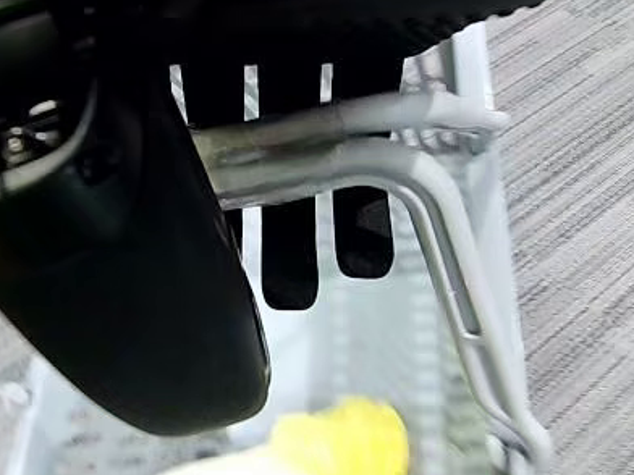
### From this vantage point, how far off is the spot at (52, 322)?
around 5.7 cm

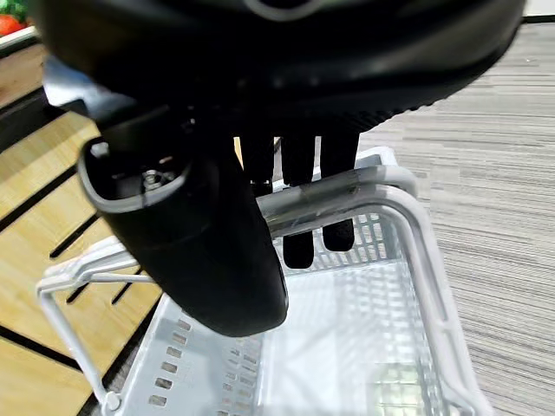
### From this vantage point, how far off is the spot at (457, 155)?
around 96.5 cm

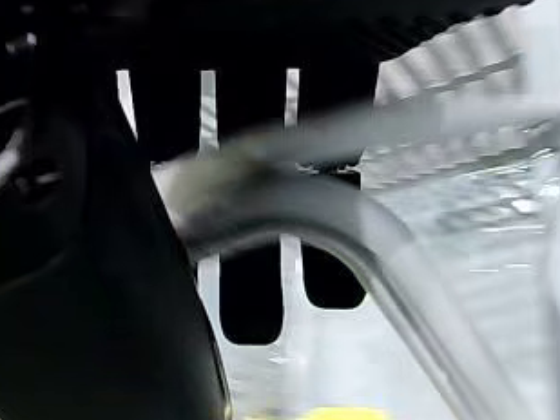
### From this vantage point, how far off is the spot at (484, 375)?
around 16.1 cm

